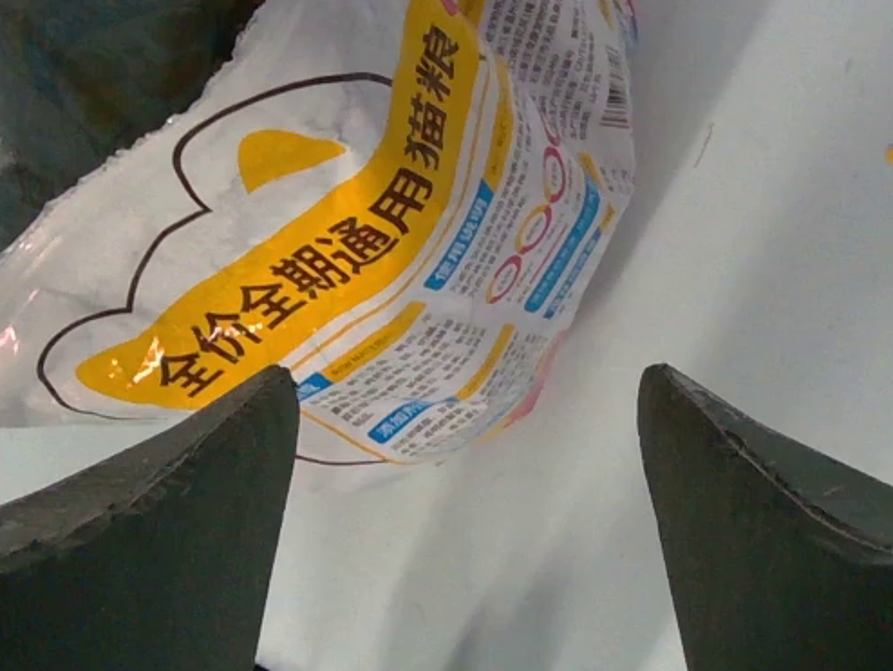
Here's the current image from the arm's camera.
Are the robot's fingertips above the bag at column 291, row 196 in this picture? No.
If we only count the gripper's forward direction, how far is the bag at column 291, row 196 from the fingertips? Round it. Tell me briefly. Something like 5 cm.
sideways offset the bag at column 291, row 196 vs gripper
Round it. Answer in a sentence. That's 4 cm to the left.
